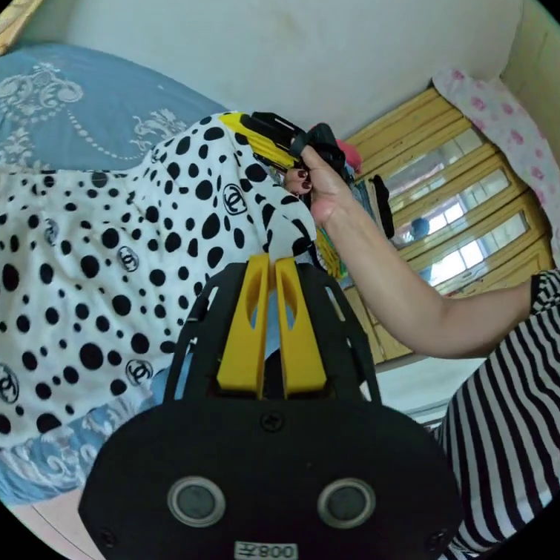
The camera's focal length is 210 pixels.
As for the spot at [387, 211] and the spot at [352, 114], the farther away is the spot at [352, 114].
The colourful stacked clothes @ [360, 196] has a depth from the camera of 1.16 m.
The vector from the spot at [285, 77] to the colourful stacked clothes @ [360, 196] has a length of 0.83 m.
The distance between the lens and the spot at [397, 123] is 1.35 m.
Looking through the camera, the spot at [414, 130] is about 1.29 m away.
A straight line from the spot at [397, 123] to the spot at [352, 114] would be 0.44 m long.
